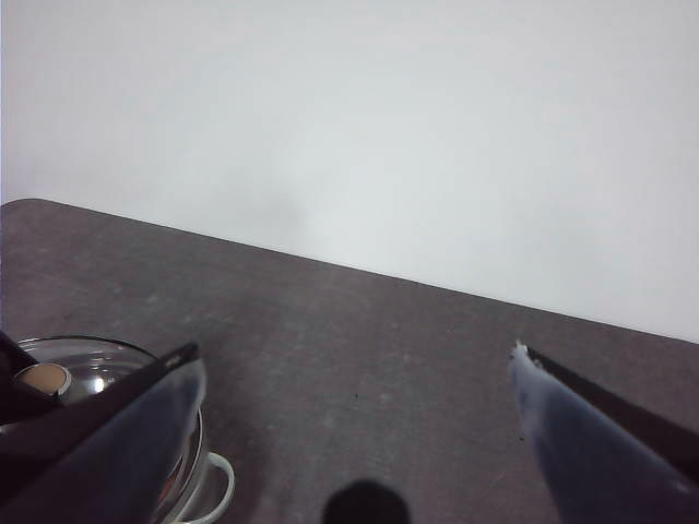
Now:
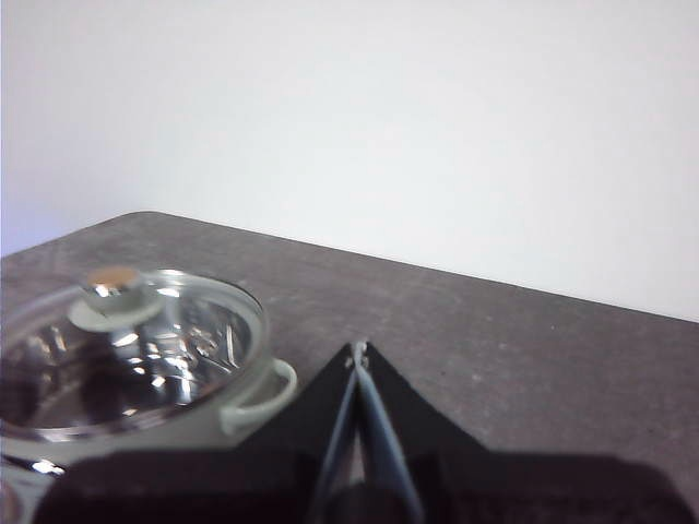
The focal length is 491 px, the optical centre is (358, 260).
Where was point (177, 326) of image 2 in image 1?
hidden
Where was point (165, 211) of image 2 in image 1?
[51, 199]
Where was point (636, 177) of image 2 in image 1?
[522, 198]
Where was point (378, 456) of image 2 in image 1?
on the gripper
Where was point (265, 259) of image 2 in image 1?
[174, 264]
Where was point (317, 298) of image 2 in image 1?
[233, 314]
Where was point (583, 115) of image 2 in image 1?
[480, 142]
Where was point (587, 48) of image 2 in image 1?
[485, 82]
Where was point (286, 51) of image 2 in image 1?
[179, 46]
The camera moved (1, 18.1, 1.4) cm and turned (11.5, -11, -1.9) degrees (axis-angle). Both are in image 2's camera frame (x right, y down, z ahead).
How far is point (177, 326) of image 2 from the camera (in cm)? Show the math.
In image 1: hidden, so can't triangulate
Depth by eye ≈ 51.5 cm
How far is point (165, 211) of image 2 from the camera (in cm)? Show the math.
In image 1: (51, 199)
Lens distortion: small
Corrected for the turn = (51, 199) rotated by (-11.5, 11, 1.9) degrees = (171, 292)
Shift in y = 292 - 211 = 81 px
Pixels from centre = 292 - 260 = 32 px
Depth = (focal length × move down - pixels from centre × move ahead) / shift = (491 × 18.1 - 32 × 1.4) / 81 = (8887.1 - 44.8) / 81 = 8842.3 / 81 = 109.2 cm
